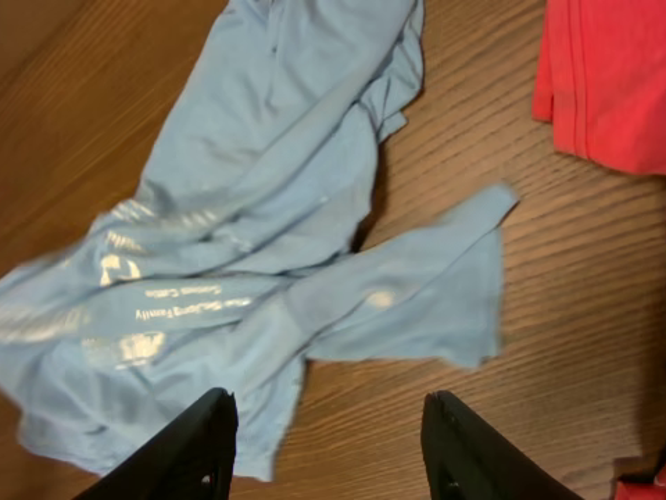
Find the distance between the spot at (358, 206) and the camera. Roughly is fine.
32 centimeters
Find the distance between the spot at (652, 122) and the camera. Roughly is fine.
25 centimeters
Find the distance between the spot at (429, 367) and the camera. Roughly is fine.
32 centimeters
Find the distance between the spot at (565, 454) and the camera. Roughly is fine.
29 centimeters
